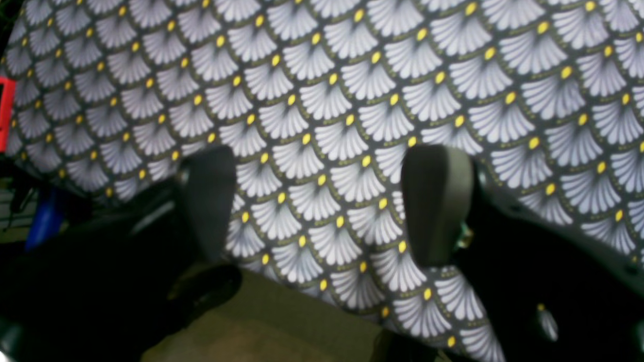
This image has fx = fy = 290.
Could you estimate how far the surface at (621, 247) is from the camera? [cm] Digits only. 14.9
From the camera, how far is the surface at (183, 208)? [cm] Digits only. 7.5
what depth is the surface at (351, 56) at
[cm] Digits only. 17.3
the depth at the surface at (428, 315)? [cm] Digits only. 16.3
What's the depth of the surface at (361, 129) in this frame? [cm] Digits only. 17.2
